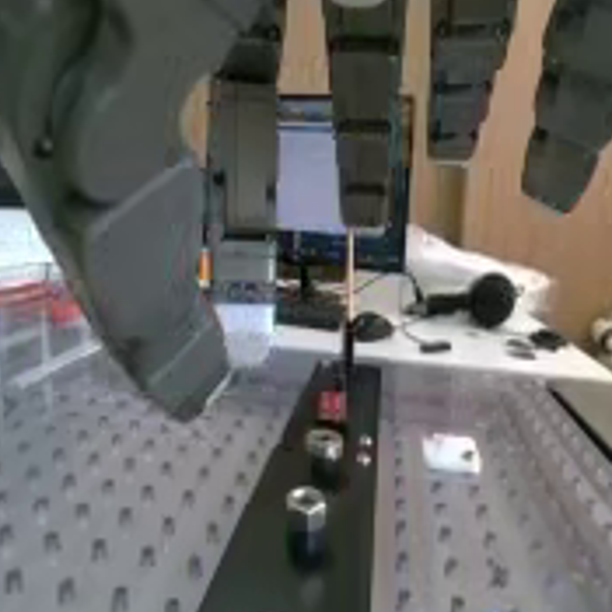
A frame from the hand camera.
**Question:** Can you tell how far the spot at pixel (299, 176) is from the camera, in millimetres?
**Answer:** 1242 millimetres

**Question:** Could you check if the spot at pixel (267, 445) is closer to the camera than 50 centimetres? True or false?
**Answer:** True

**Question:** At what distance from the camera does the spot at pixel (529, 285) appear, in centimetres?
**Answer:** 121.4 centimetres

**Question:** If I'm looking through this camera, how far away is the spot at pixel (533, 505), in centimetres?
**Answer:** 28.4 centimetres

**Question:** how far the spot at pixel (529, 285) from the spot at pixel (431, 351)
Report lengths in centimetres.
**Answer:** 47.5 centimetres

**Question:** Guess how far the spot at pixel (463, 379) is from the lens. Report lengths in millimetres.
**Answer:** 508 millimetres

